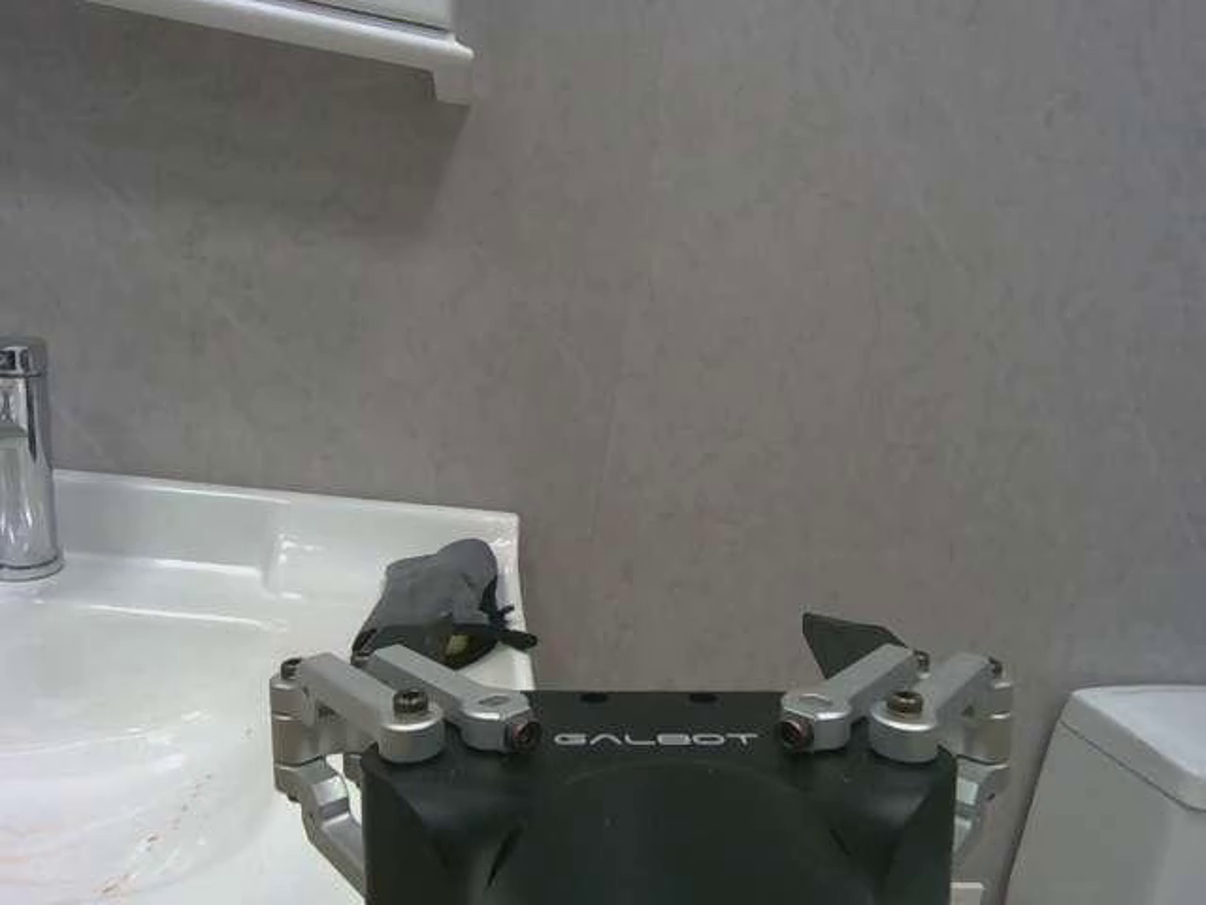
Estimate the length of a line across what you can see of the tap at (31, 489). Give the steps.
Real size ≈ 19.4 cm
Endpoints: (31, 338), (31, 577)
Size in pixels = 577 − 338 = 239 px
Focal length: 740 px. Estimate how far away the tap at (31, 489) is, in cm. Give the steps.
Distance = focal length × real size ÷ size in pixels = 740 × 19.4 ÷ 239 = 60.1 cm
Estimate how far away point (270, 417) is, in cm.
66.7
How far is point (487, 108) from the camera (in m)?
0.64
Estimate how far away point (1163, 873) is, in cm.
75.2
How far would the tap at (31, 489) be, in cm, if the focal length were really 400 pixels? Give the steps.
Distance = focal length × real size ÷ size in pixels = 400 × 19.4 ÷ 239 = 32.5 cm
